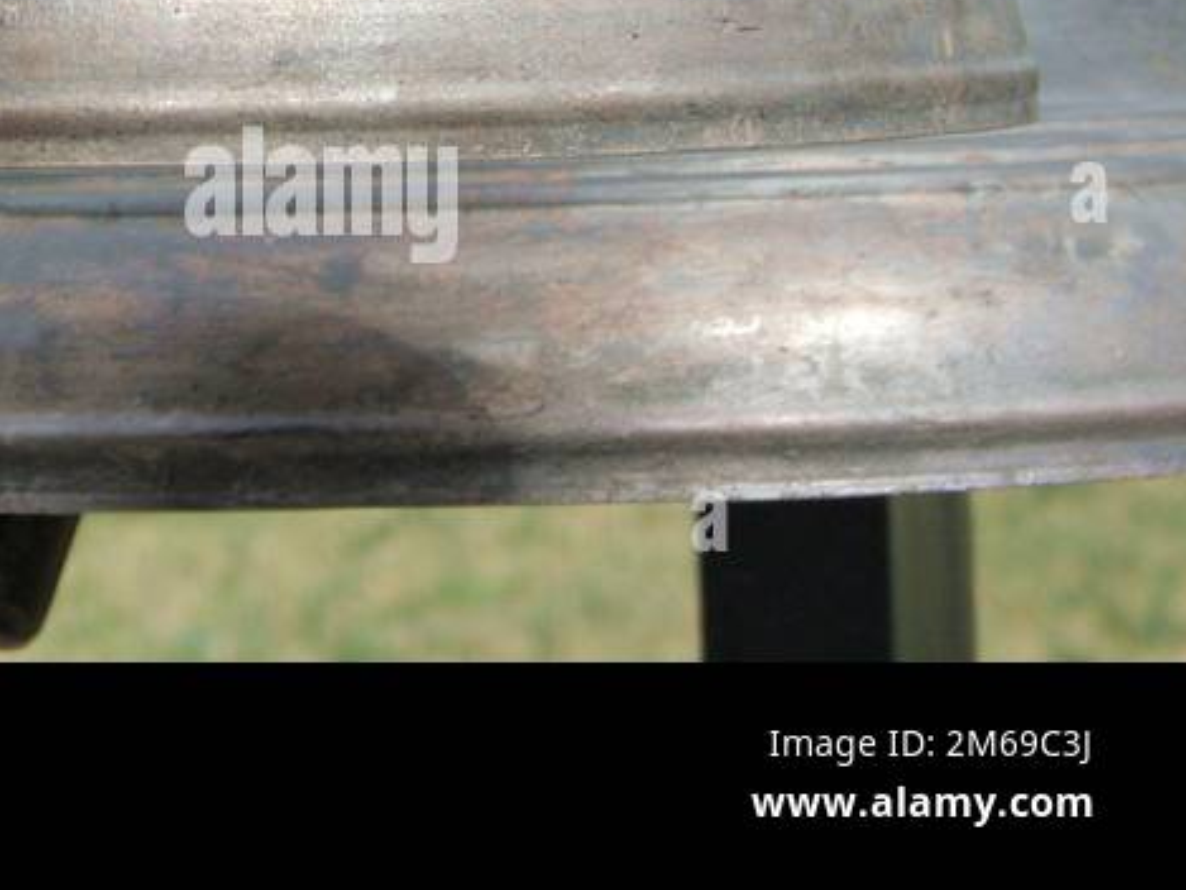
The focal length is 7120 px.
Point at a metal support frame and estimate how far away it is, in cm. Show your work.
Location: (843, 582)
Endpoints: (696, 590), (969, 572)
Size in pixels = sqrt((969 - 696)^2 + (590 - 572)^2) = 274 px
Physical size: about 9.2 cm
Depth = focal length * physical size / size in pixels = 7120 * 9.2 / 274 = 239.1 cm
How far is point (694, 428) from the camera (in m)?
1.790
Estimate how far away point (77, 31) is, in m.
1.539
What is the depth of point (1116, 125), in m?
1.910
